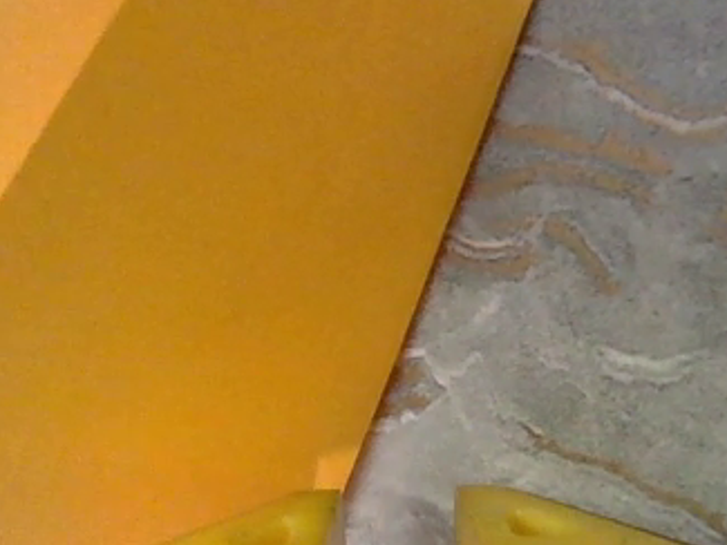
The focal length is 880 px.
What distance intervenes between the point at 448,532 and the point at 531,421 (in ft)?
0.068

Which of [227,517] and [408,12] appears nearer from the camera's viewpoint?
[408,12]

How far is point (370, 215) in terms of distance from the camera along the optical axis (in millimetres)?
83

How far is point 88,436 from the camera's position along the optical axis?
8.4cm

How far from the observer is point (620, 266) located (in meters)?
0.075

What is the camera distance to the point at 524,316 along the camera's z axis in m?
0.084

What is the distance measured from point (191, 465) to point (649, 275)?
49mm

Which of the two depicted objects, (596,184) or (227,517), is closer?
(596,184)

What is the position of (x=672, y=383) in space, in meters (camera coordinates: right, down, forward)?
(0.026, 0.009, 0.074)

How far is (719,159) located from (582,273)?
1.7 cm

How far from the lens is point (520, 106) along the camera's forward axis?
77 mm

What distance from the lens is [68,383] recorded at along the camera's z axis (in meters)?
0.080

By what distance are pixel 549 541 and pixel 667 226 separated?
0.096ft

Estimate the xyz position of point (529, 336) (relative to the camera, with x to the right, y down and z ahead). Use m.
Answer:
(0.016, 0.006, 0.084)

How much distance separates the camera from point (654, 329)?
0.074 metres

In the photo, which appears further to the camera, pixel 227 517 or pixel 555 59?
pixel 227 517

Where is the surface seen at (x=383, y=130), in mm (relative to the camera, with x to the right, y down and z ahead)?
(2, -13, 79)

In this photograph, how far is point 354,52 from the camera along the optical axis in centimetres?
7.4

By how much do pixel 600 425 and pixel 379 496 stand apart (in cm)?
3.5

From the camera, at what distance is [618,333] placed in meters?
0.077
